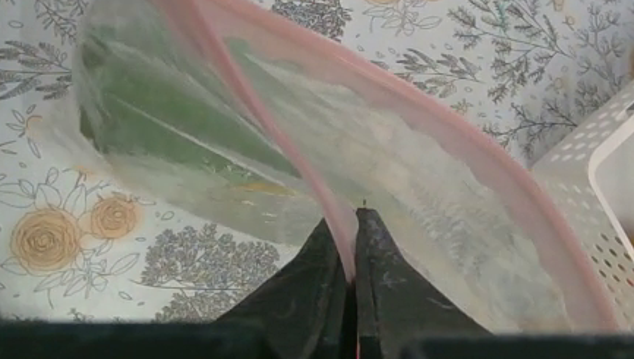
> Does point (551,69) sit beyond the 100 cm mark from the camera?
No.
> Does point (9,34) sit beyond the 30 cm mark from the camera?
Yes.
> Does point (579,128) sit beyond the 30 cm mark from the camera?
Yes.
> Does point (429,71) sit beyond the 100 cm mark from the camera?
No.
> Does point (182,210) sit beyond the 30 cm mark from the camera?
Yes.
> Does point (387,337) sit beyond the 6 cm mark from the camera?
Yes.
